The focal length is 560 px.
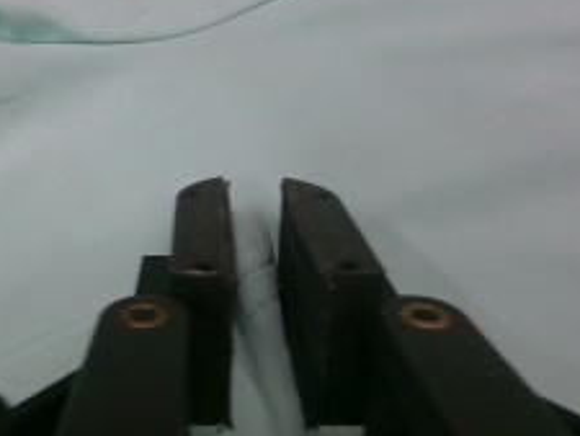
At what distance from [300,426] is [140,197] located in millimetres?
47

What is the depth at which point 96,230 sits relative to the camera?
9.3cm

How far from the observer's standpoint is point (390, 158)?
0.109m

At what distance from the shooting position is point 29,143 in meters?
0.101

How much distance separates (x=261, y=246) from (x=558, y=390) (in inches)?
1.90

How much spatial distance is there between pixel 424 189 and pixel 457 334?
40 mm

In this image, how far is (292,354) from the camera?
0.280 feet

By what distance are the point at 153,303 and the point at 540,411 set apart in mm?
43

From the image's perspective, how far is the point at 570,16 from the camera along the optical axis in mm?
136

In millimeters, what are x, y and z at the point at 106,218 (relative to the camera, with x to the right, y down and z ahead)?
(-32, 0, 94)

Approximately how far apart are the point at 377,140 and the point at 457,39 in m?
0.039

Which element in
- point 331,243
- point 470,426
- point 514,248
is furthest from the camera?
point 514,248

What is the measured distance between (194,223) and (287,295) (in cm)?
1.8

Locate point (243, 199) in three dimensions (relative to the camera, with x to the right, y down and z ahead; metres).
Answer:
(-0.009, -0.003, 0.100)

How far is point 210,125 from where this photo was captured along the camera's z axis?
11.3 cm

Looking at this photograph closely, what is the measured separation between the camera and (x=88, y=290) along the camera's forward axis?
0.288 feet

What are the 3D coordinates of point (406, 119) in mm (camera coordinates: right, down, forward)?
(22, -20, 115)

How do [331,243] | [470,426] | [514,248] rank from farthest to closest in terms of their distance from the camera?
[514,248], [331,243], [470,426]

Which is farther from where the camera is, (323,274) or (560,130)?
(560,130)

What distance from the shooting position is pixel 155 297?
2.77 inches

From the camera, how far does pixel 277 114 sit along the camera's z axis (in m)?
0.116

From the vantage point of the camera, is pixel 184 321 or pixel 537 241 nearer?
pixel 184 321

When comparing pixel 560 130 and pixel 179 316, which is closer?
pixel 179 316
